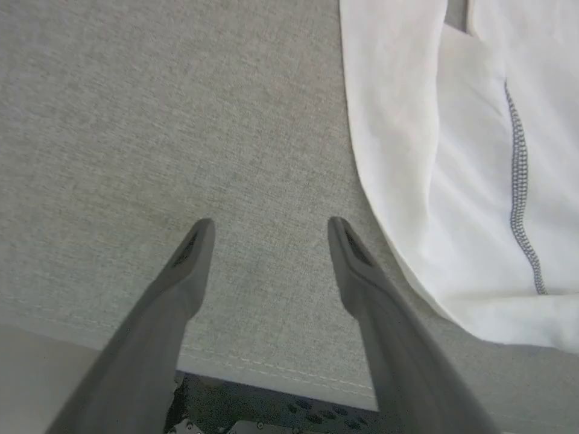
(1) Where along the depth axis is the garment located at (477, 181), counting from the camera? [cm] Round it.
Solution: around 18 centimetres
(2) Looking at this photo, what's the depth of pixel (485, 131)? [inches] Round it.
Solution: around 7 inches
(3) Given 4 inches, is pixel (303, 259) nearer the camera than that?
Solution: nope
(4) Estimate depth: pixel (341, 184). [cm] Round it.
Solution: around 16 centimetres
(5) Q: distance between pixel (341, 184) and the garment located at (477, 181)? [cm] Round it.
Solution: around 8 centimetres
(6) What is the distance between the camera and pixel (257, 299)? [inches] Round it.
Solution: around 6 inches
